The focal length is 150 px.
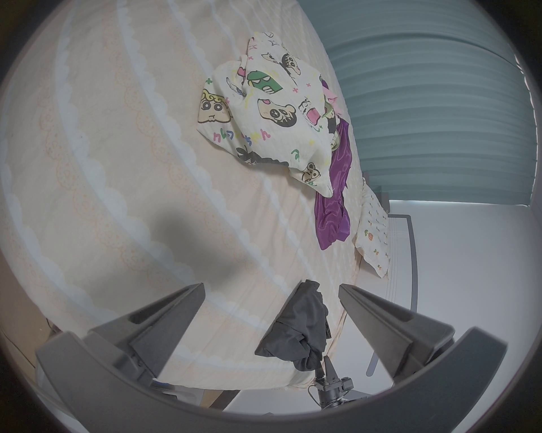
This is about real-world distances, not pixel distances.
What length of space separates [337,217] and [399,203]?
152.7 cm

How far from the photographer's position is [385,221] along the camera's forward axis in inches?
40.86

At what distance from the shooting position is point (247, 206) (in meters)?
0.183

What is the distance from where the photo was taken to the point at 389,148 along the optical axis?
1079mm

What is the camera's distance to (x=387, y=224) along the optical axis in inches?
41.09

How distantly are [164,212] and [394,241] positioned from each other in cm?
138.7

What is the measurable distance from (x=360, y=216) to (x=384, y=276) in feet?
1.504

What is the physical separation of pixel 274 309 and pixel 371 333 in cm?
21.2

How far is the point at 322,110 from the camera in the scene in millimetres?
190

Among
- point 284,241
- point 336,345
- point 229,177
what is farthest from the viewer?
point 336,345

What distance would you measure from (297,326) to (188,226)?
25.6 centimetres

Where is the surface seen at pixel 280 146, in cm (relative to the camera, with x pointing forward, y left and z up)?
(14.7, -1.0, 7.5)

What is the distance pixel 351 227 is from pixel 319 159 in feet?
2.137

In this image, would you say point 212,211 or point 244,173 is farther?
point 244,173

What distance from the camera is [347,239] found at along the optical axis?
0.629 metres

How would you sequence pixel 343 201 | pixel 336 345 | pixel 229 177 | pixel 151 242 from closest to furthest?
pixel 151 242 → pixel 229 177 → pixel 343 201 → pixel 336 345

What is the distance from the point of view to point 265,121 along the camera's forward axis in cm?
13.3

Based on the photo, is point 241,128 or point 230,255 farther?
point 230,255

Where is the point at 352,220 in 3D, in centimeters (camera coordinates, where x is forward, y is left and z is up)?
(72.9, -44.2, -2.2)

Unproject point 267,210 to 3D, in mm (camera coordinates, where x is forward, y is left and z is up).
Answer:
(211, 5, 9)

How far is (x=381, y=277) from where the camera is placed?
2.585 ft

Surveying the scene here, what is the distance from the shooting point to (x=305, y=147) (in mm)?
160

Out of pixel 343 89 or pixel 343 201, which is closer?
pixel 343 201
